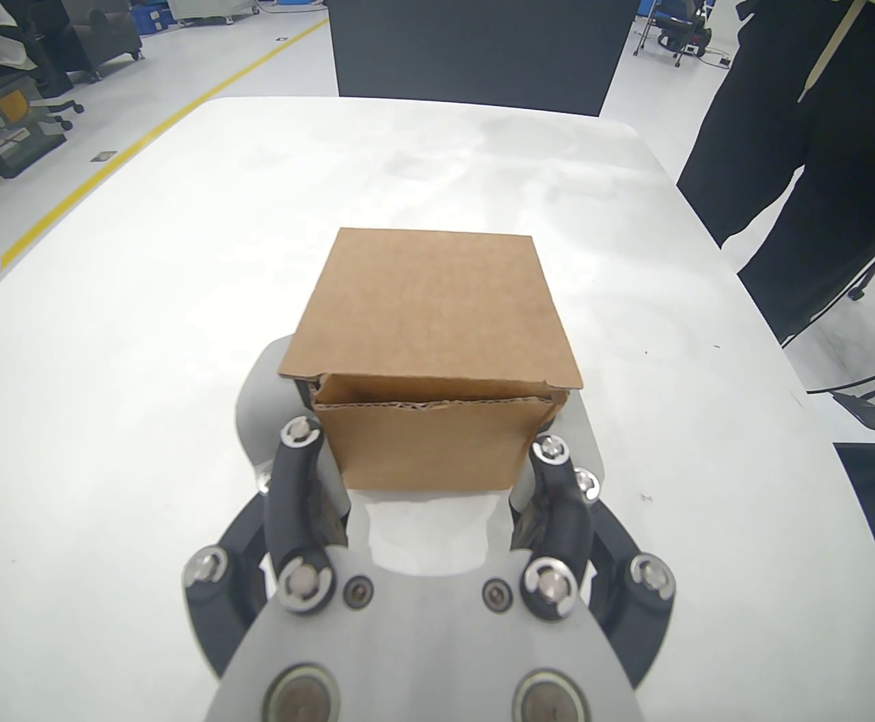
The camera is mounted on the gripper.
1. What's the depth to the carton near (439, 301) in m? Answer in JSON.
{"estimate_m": 0.115}
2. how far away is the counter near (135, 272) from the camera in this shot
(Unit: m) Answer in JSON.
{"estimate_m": 0.238}
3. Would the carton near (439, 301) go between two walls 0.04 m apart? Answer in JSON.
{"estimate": false}
